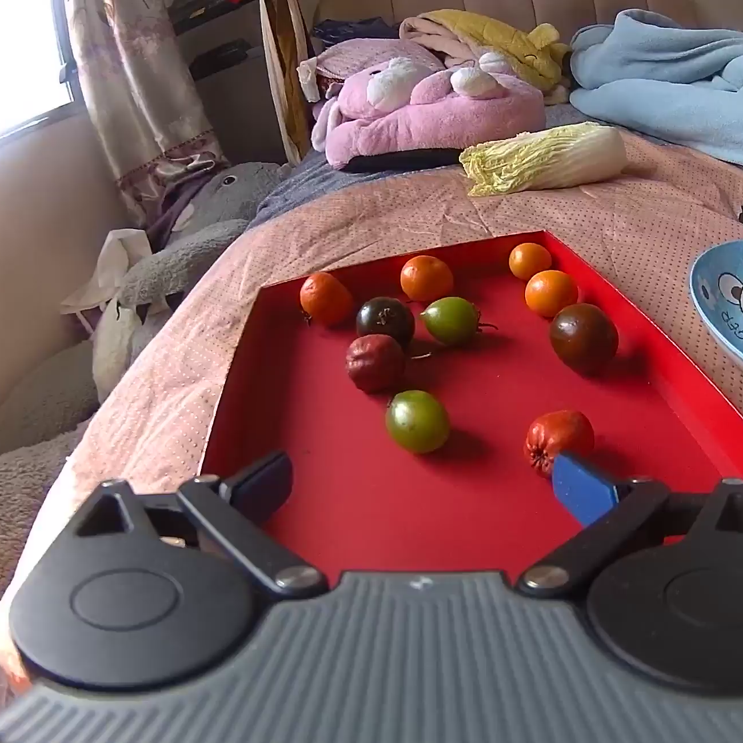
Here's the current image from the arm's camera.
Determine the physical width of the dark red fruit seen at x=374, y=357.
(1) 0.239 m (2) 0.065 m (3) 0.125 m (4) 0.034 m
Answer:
(4) 0.034 m
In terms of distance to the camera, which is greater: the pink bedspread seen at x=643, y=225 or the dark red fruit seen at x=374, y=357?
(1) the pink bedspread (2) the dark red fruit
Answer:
(1) the pink bedspread
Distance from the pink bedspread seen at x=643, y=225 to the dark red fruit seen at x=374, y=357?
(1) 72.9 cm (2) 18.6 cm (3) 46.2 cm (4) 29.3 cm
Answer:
(4) 29.3 cm
